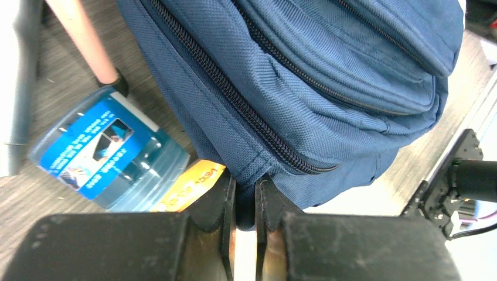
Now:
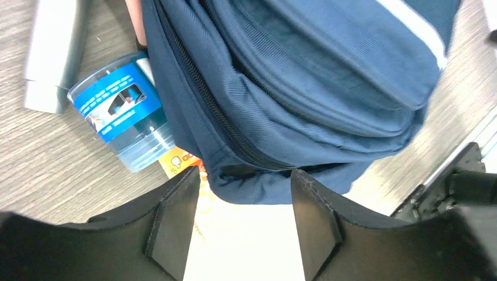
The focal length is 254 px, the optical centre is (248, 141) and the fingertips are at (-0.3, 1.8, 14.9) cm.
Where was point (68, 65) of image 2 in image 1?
[19, 116]
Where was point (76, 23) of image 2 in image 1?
[21, 67]
